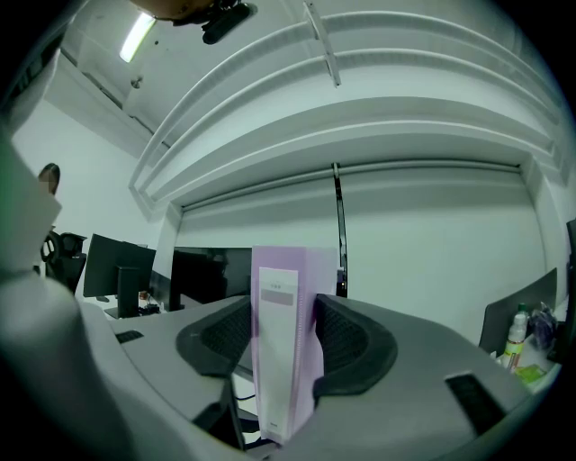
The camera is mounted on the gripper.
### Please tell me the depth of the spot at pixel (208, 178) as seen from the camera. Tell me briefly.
About 101.7 cm from the camera.

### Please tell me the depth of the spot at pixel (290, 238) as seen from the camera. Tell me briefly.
About 79.3 cm from the camera.

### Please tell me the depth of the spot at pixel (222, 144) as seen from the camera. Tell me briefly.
About 89.4 cm from the camera.

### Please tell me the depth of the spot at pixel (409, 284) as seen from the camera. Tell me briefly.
About 47.4 cm from the camera.

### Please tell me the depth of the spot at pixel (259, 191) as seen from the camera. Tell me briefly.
About 100.2 cm from the camera.

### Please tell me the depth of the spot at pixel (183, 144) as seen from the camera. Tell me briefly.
About 83.8 cm from the camera.

